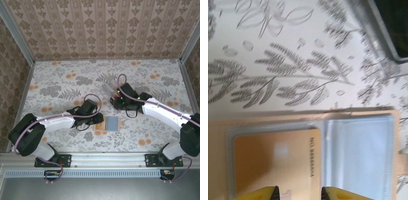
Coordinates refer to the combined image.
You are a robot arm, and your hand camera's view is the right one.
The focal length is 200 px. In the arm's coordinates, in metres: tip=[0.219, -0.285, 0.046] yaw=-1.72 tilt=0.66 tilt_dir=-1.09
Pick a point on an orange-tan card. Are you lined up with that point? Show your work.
Orange-tan card: at (274, 164)
Where the gripper would land if lowered vertically: (279, 180)
Gap right in the image ≈ -0.002 m
Gap up in the image ≈ 0.010 m
Image right, in the arm's axes = (cos(yaw), sin(yaw)) = (cos(-1.72), sin(-1.72)) = (-0.149, -0.989)
Image up, in the arm's axes = (-sin(yaw), cos(yaw)) = (0.989, -0.149)
Move = gap right × image right + gap up × image up = -0.002 × (-0.149, -0.989) + 0.010 × (0.989, -0.149) = (0.010, 0.000) m
Target = tip + move = (0.219, -0.285) + (0.010, 0.000) = (0.229, -0.285) m
Length of the move = √(0.010² + 0.000²) = 0.010 m
Lined up (within 0.02 m)? 0.010 < 0.02, so yes
